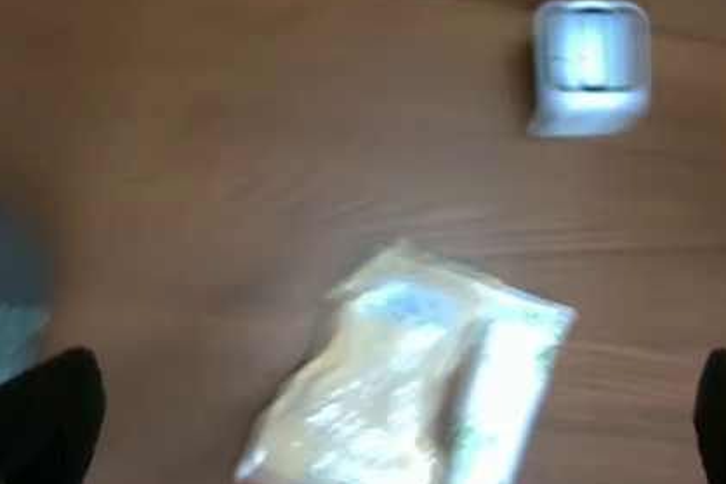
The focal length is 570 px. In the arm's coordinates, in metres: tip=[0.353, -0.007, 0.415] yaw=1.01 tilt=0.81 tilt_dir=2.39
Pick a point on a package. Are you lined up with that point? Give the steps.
Package: pixel (443, 344)
Spot straight below the gripper: (292, 380)
Gap right in the picture ≈ 0.130 m
Gap up in the picture ≈ 0.031 m
Picture right, in the arm's axes = (cos(yaw), sin(yaw)) = (cos(1.01), sin(1.01)) = (0.532, 0.847)
Picture up, in the arm's axes = (-sin(yaw), cos(yaw)) = (-0.847, 0.532)
Move = gap right × picture right + gap up × picture up = 0.130 × (0.532, 0.847) + 0.031 × (-0.847, 0.532) = (0.043, 0.127) m
Target = tip + move = (0.353, -0.007) + (0.043, 0.127) = (0.396, 0.120) m
Length of the move = √(0.043² + 0.127²) = 0.134 m
Lined up (within 0.02 m)? 0.134 ≥ 0.02, so no
